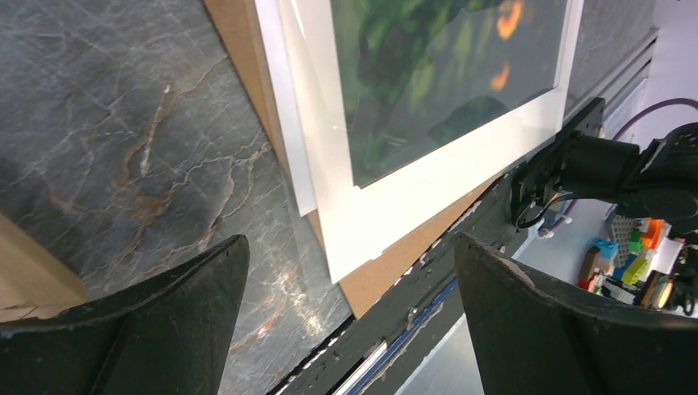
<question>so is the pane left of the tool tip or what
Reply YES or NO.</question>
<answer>NO</answer>
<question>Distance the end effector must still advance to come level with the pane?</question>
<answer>12.0 cm</answer>
